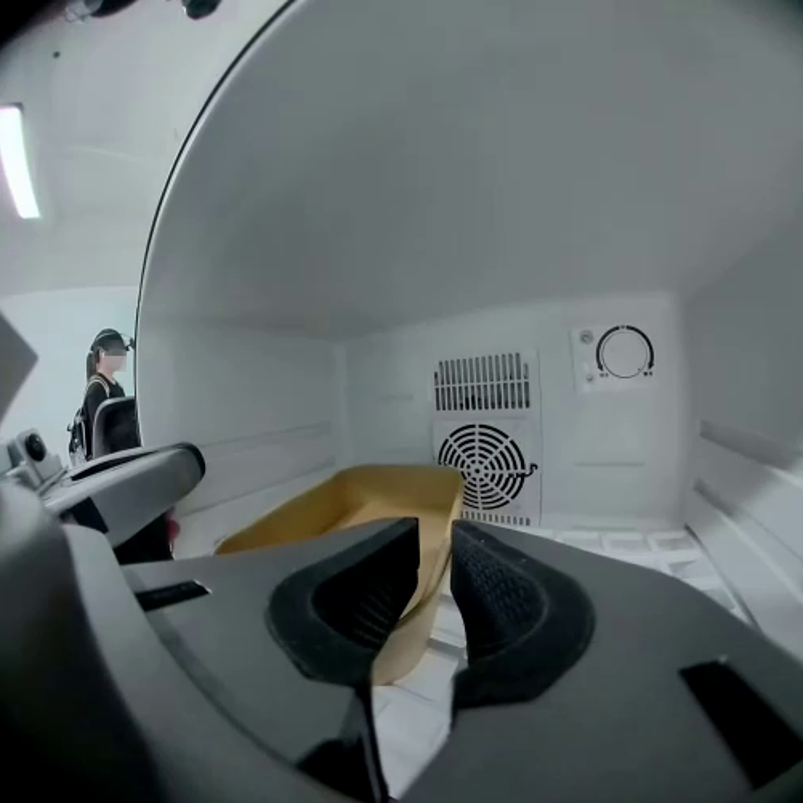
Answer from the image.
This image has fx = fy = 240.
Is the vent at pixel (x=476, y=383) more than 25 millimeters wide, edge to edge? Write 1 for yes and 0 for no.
1

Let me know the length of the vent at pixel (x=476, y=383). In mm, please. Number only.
89

